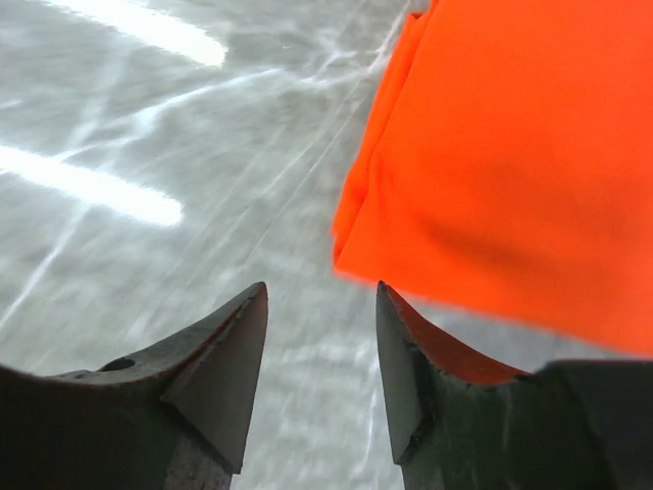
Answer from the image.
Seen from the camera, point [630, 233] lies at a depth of 0.237 m.
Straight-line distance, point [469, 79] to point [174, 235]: 0.192 m.
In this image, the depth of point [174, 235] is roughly 0.249 m.
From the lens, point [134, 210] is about 0.243 m away.
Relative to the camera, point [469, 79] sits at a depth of 0.204 m.
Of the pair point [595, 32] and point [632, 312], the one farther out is point [632, 312].
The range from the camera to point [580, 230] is 0.235 m.
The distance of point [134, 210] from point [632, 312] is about 0.320 m.
